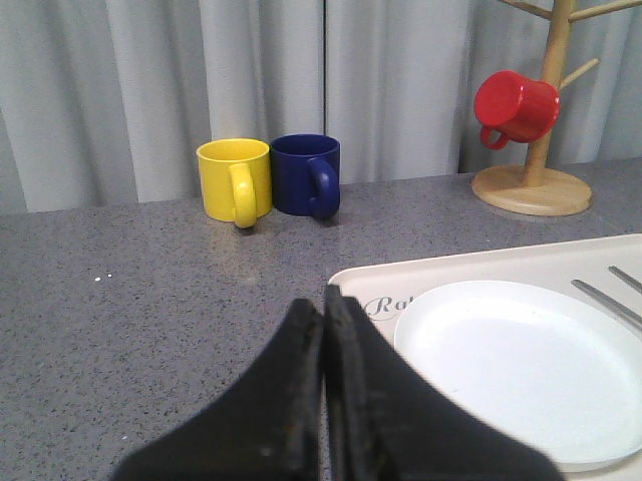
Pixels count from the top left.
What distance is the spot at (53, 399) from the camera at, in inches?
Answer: 14.1 in.
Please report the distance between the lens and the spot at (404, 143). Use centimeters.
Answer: 70.5 cm.
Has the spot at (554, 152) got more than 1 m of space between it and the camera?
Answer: No.
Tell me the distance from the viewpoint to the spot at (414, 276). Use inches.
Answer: 19.3 in.
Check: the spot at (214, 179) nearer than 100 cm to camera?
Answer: Yes.
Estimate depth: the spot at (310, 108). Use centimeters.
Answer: 65.2 cm.
